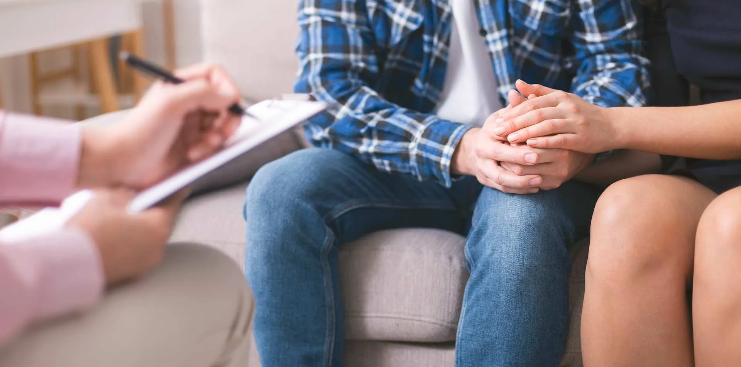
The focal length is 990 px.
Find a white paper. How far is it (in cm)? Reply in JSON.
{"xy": [236, 146], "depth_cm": 96.7}
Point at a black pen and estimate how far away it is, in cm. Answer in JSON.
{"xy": [167, 76], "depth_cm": 94.5}
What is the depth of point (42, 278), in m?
0.829
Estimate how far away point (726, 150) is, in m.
1.433
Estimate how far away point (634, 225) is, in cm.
131.7
